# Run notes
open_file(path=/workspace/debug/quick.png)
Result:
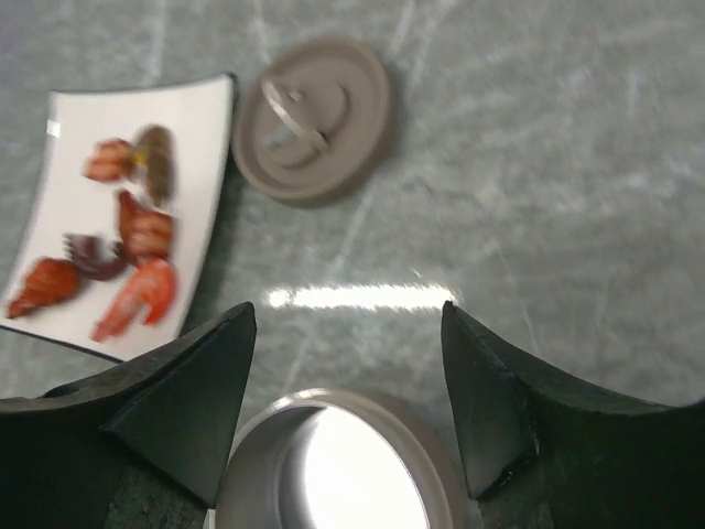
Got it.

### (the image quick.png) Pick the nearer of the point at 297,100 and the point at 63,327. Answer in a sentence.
The point at 297,100 and the point at 63,327 differ in depth, and the closer of them is the point at 297,100.

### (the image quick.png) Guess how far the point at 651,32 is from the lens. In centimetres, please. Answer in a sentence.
The image puts the point at 651,32 at a depth of 22.2 cm.

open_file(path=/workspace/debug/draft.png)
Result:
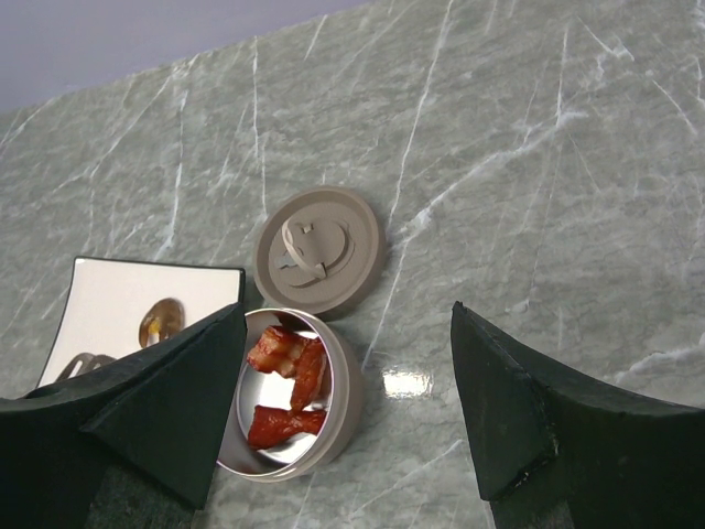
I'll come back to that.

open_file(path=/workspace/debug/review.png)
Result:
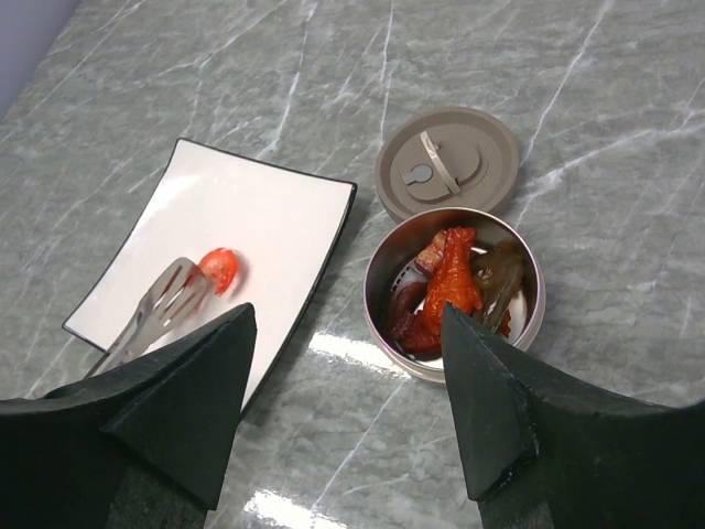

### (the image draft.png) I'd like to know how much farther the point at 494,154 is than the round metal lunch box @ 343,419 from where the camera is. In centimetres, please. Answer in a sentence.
Depth-wise, the point at 494,154 exceeds the round metal lunch box @ 343,419 by 7.4 cm.

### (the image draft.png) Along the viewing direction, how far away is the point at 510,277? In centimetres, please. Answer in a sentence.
The z-distance from the camera to the point at 510,277 is 31.1 cm.

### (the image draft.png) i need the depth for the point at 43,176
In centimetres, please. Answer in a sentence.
Looking through the camera, the point at 43,176 is about 56.7 cm away.

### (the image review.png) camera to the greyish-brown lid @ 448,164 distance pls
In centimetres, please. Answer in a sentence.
From where the picture was taken, the greyish-brown lid @ 448,164 is about 34.9 cm away.

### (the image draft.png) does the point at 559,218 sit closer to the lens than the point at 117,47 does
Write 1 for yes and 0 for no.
1

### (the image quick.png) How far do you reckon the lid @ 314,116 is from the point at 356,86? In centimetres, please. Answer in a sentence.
The direct distance between the lid @ 314,116 and the point at 356,86 works out to 3.2 cm.

